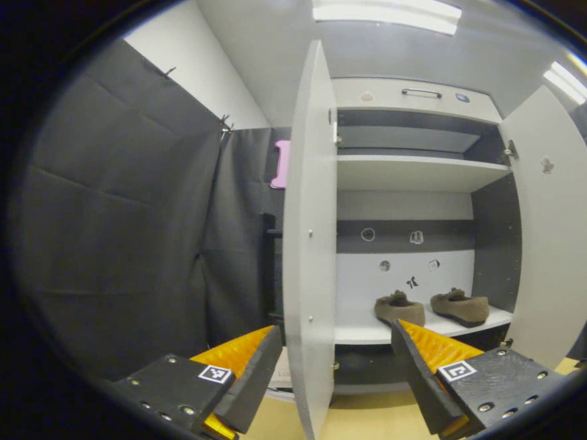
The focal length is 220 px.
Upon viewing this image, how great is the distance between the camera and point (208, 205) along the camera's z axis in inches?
48.92

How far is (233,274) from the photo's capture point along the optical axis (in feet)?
3.824

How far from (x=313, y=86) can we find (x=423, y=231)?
0.661 m

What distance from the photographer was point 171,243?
91.4 centimetres

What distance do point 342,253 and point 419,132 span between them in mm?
570

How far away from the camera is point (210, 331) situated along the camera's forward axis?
3.462ft

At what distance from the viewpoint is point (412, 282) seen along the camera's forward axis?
639mm

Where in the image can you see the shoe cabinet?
(418, 95)

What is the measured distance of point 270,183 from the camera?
131.9cm

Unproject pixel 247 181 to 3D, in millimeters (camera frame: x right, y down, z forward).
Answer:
(-299, -276, 1322)

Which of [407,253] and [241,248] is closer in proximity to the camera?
[407,253]

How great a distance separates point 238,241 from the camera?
3.987 ft

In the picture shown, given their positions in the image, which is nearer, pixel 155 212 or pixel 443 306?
pixel 443 306

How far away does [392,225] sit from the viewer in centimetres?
69.1

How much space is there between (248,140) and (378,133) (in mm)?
1033

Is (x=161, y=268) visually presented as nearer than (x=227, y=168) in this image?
Yes

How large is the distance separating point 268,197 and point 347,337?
1025 mm

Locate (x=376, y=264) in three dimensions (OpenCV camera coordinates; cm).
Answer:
(29.0, 18.3, 68.9)
